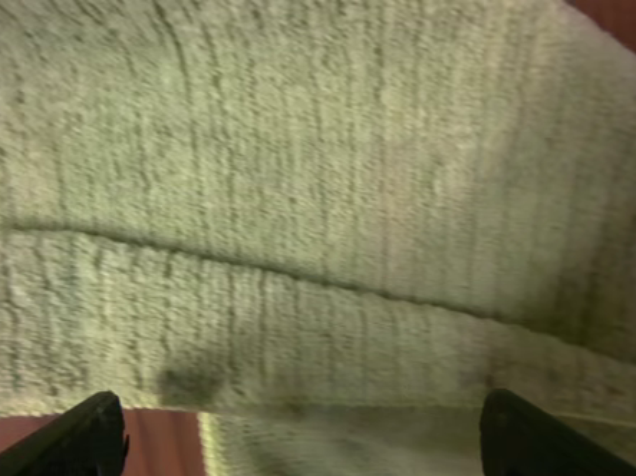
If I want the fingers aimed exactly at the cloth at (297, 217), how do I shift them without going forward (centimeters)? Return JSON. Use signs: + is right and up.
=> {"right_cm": 0.0, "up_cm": 2.9}
